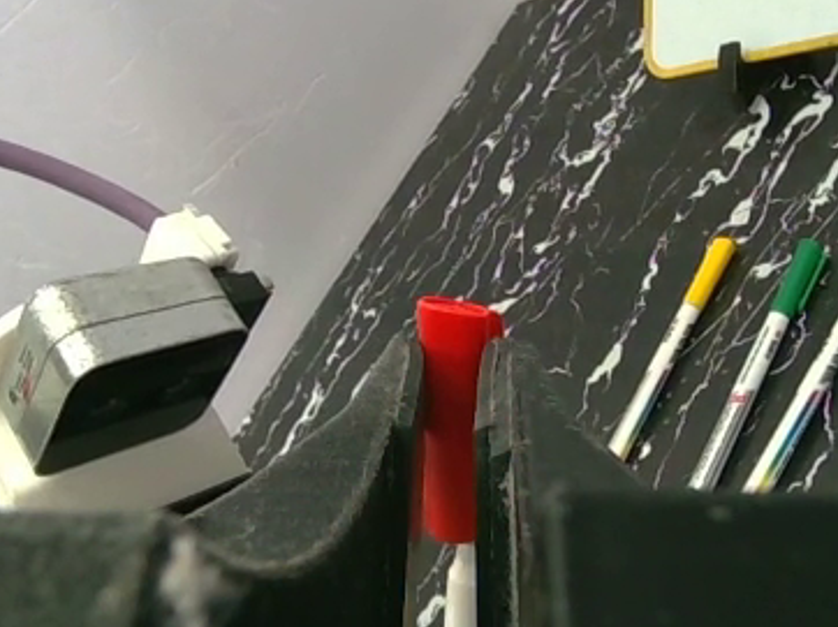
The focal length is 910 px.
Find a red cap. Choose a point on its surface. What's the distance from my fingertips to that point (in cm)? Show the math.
Where the fingertips would meet: at (461, 356), depth ≈ 14.9 cm
Red cap: at (454, 332), depth ≈ 14.2 cm
Ahead = object depth - fingertip depth = 14.2 - 14.9 = -0.7 cm
Right of the fingertips ≈ -0.1 cm
Down from the fingertips ≈ -0.5 cm
Straight-line distance = √(ahead² + right² + down²) = √((-0.7)² + (-0.1)² + (-0.5)²) = 0.9 cm
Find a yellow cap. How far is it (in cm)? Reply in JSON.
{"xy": [718, 257], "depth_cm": 47.5}
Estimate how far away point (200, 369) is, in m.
0.205
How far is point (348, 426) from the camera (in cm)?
10.2
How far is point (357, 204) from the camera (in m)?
0.860
